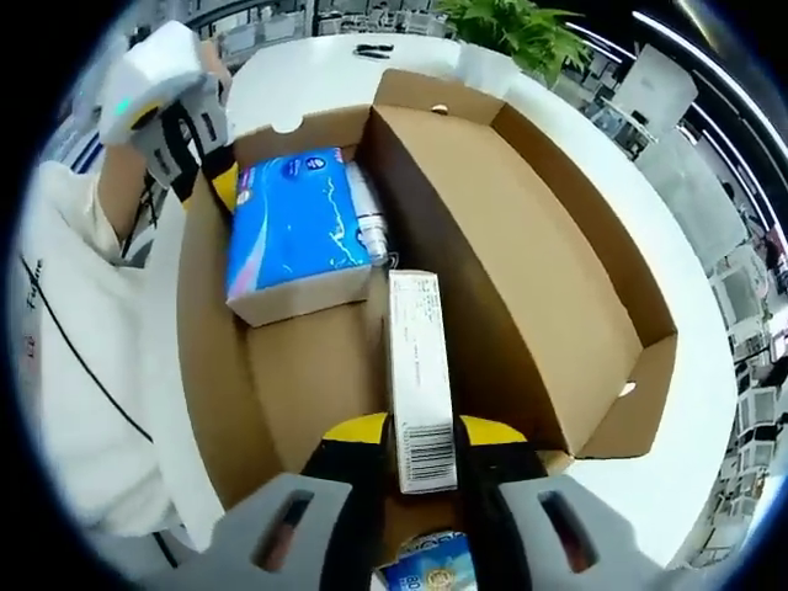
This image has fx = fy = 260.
[request] Suppose you list the objects from nearest to farthest relative to the camera. Is the slim pale bottle at column 369, row 216 listed earlier than the lid?
[reply] no
[request] Suppose the arm on whichever side of the frame is closer handles the lid. Is that the left-side arm?
[reply] no
[request] If I want a cropped picture showing the slim pale bottle at column 369, row 216 without the lid, should I cut from the left or right side?
[reply] right
